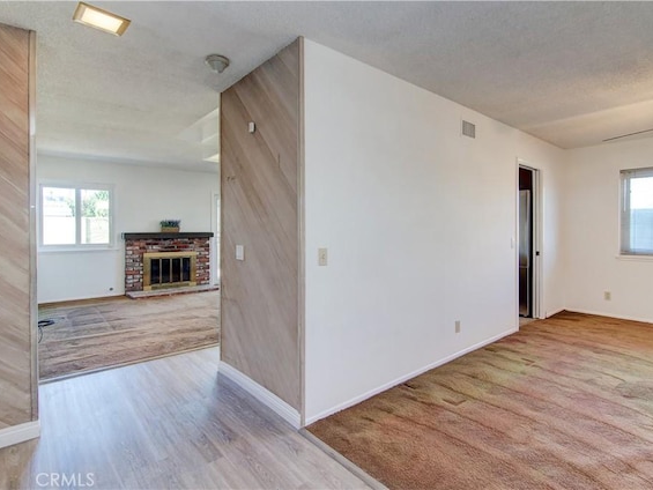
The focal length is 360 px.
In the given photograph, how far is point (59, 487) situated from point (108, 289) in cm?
583

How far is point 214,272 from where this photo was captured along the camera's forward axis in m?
8.28

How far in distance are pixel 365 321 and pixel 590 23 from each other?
2378 mm

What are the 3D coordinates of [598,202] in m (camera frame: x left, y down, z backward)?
(-4.03, -0.62, -5.21)

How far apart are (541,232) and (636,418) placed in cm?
307

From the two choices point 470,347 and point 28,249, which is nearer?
point 28,249

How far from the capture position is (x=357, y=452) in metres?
2.10

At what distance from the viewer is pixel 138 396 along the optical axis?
9.41ft

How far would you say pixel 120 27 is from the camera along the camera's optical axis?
7.26 feet

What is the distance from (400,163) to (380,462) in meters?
2.14

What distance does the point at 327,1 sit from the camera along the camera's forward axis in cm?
194

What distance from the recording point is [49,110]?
387 cm

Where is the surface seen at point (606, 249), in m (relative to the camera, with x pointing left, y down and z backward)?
(-4.10, 0.06, -5.15)

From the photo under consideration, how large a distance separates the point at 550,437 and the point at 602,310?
4.06 metres

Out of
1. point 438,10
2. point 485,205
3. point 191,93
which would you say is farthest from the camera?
point 485,205

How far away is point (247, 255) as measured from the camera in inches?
116

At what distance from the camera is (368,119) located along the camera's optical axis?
2722 millimetres

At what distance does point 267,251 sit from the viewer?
8.93 feet

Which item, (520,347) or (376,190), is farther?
(520,347)

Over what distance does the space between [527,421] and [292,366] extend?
1616 millimetres

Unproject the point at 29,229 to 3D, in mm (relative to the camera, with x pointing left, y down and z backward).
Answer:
(1838, -97, -2350)

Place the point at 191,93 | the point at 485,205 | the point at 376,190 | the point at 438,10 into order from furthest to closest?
the point at 485,205 → the point at 191,93 → the point at 376,190 → the point at 438,10

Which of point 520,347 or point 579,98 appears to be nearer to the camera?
point 579,98
